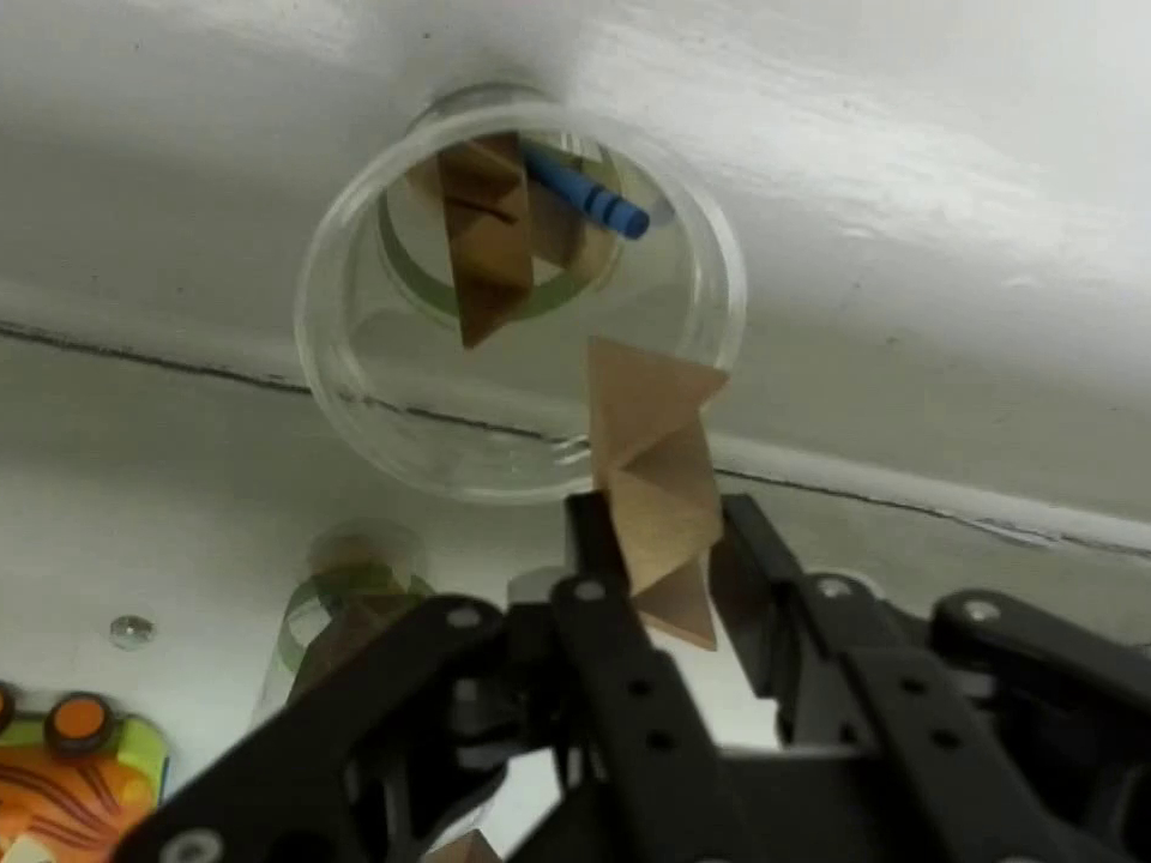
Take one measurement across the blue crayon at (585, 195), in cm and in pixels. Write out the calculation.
True size: about 3.6 cm
Edge pixels: (524, 158), (645, 233)
Apparent size = sqrt((645 - 524)^2 + (233 - 158)^2) = 142 px
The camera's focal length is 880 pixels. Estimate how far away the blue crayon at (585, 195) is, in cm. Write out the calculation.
Depth = focal length * true size / apparent size = 880 * 3.6 / 142 = 22.3 cm
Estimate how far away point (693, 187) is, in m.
0.281
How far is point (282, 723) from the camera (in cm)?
9.9
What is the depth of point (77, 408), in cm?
32.1
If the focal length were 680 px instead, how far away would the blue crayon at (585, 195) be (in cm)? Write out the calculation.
Depth = focal length * true size / apparent size = 680 * 3.6 / 142 = 17.2 cm
